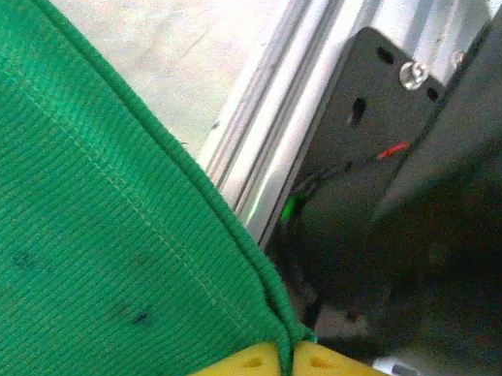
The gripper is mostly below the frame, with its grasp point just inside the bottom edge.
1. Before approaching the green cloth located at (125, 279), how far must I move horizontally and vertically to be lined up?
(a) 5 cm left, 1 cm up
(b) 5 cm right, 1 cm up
a
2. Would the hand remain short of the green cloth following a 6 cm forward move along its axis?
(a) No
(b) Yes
a
